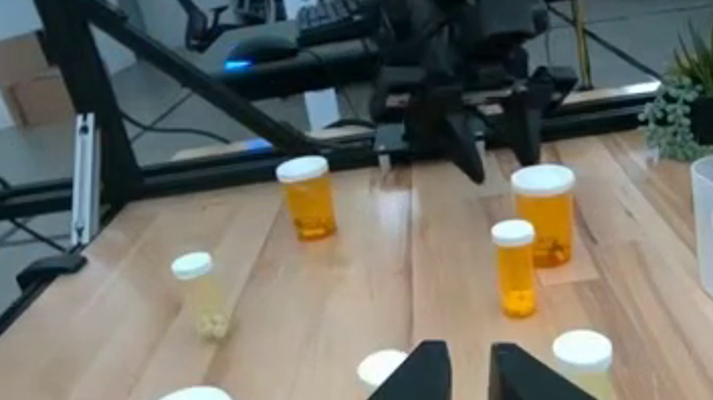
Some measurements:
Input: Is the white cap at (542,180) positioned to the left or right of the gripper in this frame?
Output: Right, judging by the image.
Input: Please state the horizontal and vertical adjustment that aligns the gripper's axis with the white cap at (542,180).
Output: Move the gripper 3.0 inches to the right and 2.3 inches down.
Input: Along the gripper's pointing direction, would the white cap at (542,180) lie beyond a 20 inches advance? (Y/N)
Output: N.
